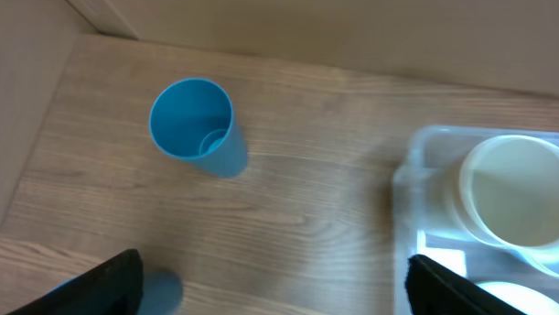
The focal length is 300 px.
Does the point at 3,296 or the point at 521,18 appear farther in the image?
the point at 3,296

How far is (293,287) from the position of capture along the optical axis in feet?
1.363

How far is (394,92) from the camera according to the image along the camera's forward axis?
1.574ft

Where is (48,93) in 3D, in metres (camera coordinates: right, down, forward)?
(-0.399, -0.110, 0.507)

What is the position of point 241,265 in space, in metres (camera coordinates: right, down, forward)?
(-0.055, 0.155, 0.427)

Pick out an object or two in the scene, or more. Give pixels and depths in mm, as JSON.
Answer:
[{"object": "blue cup", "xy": [193, 129], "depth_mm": 404}]

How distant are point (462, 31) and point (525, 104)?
0.658 feet

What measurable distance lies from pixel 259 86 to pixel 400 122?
0.767 ft

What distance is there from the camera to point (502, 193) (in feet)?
0.947

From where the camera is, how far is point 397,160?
45.1cm

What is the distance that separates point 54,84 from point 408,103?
1.982 ft

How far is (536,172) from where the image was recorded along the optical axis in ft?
0.831

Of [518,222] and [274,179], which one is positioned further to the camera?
[274,179]

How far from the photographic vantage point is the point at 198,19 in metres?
0.446

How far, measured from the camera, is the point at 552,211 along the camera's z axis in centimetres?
24.1

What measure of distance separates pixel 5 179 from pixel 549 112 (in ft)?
2.813

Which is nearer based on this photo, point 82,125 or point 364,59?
point 364,59

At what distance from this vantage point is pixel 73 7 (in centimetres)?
50.8
